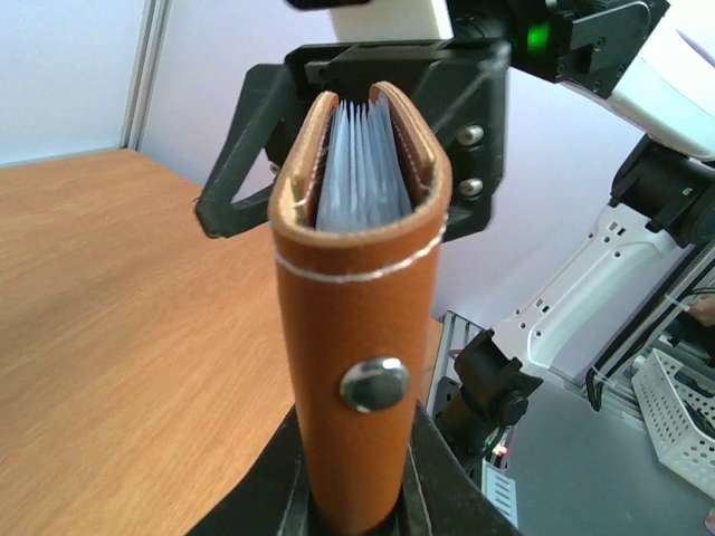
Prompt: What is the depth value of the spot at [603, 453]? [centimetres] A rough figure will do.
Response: Close to 66 cm.

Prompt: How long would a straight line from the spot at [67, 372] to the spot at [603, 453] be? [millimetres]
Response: roughly 727 mm

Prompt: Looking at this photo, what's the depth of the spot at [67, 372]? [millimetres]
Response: About 414 mm from the camera.

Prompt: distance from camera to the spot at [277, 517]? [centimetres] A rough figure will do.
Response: That's 6 cm.

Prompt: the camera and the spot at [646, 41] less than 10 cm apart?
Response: No

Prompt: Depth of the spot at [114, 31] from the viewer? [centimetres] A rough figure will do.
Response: I'd say 73 cm.

